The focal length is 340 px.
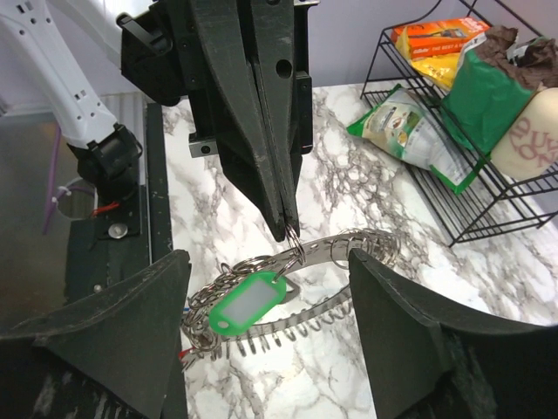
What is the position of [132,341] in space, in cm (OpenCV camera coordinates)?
(-4.0, 3.5, 9.2)

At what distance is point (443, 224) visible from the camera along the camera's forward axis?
0.633 m

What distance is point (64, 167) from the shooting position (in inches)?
25.57

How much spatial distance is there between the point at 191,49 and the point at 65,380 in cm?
16.2

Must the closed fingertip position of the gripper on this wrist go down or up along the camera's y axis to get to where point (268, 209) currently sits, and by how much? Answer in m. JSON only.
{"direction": "up", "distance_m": 0.021}

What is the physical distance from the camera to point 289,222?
6.26 inches

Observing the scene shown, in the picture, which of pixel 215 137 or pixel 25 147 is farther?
pixel 25 147

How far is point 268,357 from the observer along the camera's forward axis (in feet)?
1.573

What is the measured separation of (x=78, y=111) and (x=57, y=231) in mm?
225

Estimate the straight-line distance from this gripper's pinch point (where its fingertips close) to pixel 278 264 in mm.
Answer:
18

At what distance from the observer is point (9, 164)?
64.2cm

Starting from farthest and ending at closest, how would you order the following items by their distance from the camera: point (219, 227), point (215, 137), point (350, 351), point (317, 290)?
point (219, 227), point (317, 290), point (350, 351), point (215, 137)

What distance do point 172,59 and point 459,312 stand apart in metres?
0.279

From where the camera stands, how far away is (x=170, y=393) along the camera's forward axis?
0.448 m

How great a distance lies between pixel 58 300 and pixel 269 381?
0.332 m

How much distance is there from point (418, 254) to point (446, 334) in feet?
1.887

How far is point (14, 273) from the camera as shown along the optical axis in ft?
1.708

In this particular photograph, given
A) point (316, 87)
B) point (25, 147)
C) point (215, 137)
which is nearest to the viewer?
point (215, 137)

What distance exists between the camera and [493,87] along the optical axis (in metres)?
0.485

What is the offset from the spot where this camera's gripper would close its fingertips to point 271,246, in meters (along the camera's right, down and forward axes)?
(-0.010, 0.040, 0.434)

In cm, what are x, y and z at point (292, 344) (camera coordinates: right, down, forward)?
(1.6, 19.1, 49.2)

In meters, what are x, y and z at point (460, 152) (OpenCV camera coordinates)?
(0.292, -0.096, 0.554)

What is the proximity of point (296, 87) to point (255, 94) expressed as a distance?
0.042 metres

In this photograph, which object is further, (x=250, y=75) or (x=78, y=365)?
(x=250, y=75)

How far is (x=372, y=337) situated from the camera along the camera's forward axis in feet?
0.367

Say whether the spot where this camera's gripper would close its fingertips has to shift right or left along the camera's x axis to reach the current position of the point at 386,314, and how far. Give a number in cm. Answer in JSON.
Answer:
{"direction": "right", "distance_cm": 3.6}
